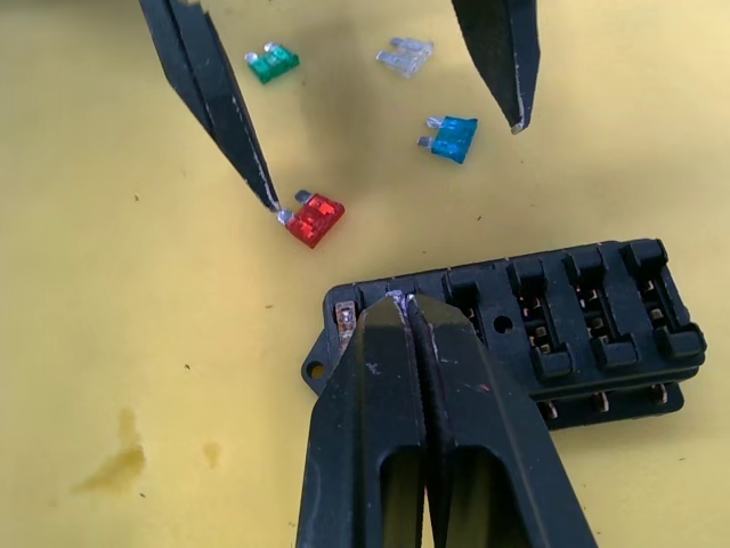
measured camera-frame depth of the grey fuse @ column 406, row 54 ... 19 centimeters.
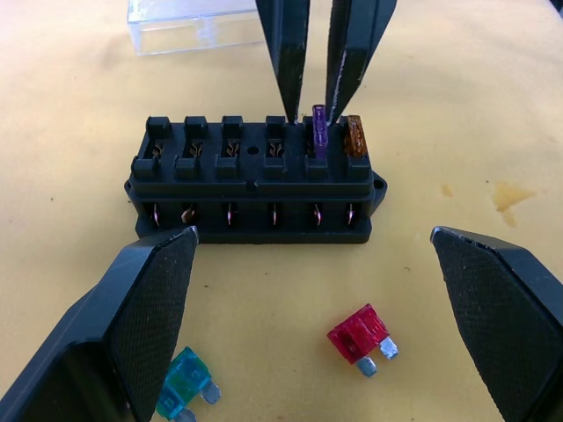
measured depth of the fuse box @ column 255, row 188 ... 13 centimeters.
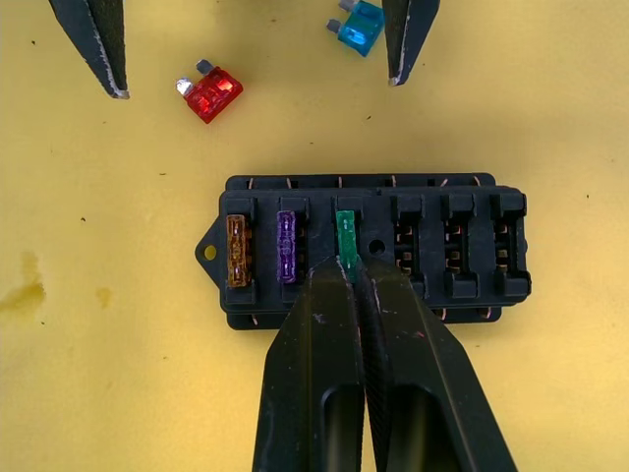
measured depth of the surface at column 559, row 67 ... 15 centimeters.
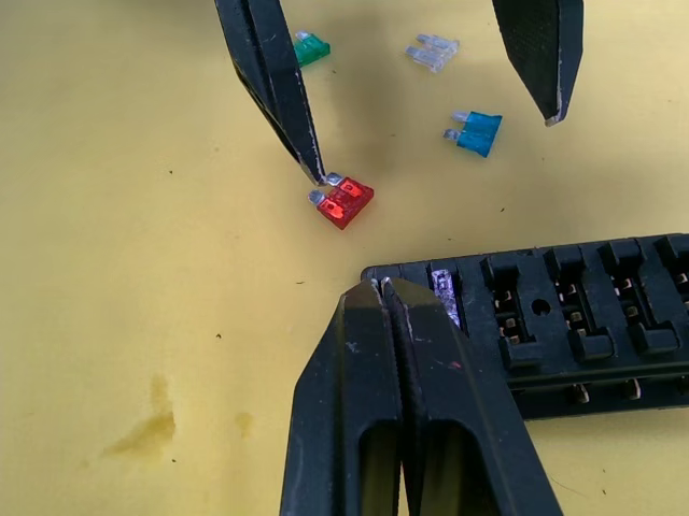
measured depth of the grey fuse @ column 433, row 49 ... 19 centimeters.
